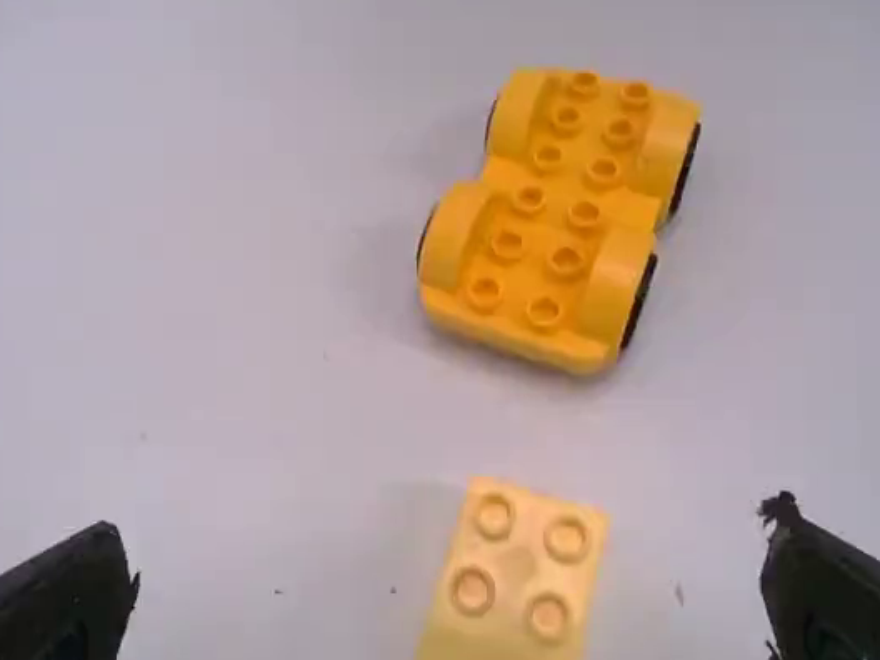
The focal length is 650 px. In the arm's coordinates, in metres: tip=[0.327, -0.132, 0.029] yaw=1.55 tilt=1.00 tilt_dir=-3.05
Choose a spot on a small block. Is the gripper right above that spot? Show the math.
Small block: pixel (517, 600)
Where the gripper would land: (483, 594)
Error right in the image ≈ 0.007 m
Error up in the image ≈ -0.001 m
Image right, in the arm's axes = (cos(yaw), sin(yaw)) = (cos(1.55), sin(1.55)) = (0.021, 1.000)
Image up, in the arm's axes = (-sin(yaw), cos(yaw)) = (-1.000, 0.021)
Move = error right × image right + error up × image up = 0.007 × (0.021, 1.000) + (-0.001) × (-1.000, 0.021) = (0.001, 0.007) m
New position = tip + move = (0.327, -0.132) + (0.001, 0.007) = (0.328, -0.125) m
Distance to move = √(0.001² + 0.007²) = 0.007 m
Lined up (within 0.02 m)? 0.007 < 0.02, so yes
